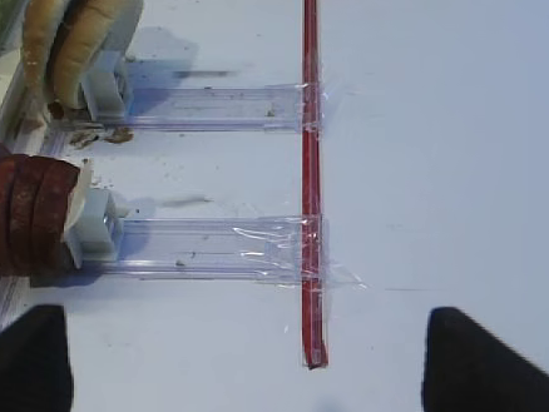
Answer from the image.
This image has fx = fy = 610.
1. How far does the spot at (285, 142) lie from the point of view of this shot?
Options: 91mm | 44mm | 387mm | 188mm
387mm
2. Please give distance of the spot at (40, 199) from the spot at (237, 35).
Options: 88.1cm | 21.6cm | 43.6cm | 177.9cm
21.6cm
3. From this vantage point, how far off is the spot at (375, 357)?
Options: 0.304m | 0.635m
0.304m
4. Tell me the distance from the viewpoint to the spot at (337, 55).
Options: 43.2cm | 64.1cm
43.2cm
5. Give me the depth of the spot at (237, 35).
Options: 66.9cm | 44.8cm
44.8cm
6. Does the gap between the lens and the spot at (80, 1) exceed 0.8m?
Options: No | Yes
No
